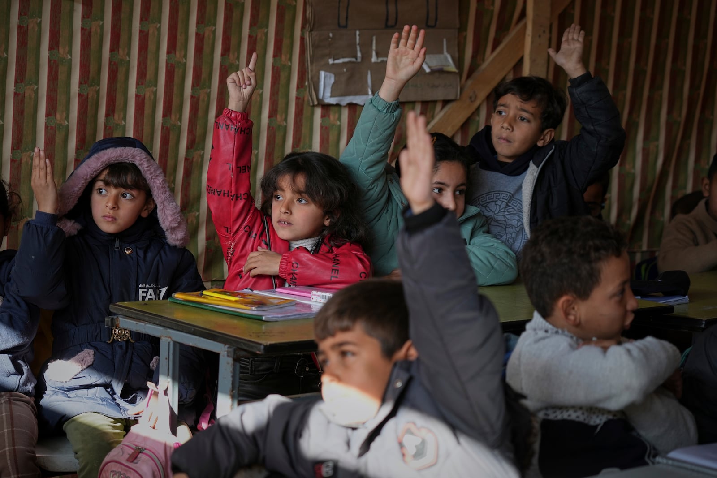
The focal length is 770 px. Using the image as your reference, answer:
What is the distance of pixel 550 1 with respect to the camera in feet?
16.0

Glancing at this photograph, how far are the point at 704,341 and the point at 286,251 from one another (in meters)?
1.61

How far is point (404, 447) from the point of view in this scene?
4.95ft

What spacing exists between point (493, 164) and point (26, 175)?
2.30 metres

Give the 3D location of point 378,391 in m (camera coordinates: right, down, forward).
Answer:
(0.04, 0.30, 1.52)

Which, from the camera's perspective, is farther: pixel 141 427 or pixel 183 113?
pixel 183 113

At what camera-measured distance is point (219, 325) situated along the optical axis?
2125 mm

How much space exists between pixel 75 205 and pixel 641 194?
4334 mm

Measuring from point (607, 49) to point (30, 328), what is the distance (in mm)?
4406

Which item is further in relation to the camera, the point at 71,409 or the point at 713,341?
the point at 71,409

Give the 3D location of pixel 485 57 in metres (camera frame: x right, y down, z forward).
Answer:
(0.83, -1.19, 5.05)

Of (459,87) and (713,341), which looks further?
(459,87)

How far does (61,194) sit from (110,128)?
3.35 ft

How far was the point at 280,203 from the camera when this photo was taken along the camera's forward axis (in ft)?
10.1

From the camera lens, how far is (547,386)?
1725mm

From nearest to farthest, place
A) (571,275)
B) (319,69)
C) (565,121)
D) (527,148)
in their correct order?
(571,275) < (527,148) < (319,69) < (565,121)

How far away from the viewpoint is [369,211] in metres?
3.36

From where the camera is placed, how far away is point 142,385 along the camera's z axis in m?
2.90

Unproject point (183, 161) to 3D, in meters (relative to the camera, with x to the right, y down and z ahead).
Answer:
(-0.96, -0.43, 4.25)

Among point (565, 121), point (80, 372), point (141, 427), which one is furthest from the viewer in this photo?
point (565, 121)

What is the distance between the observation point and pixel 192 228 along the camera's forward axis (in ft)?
14.2

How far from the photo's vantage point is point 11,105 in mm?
3748

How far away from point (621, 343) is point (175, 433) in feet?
4.28
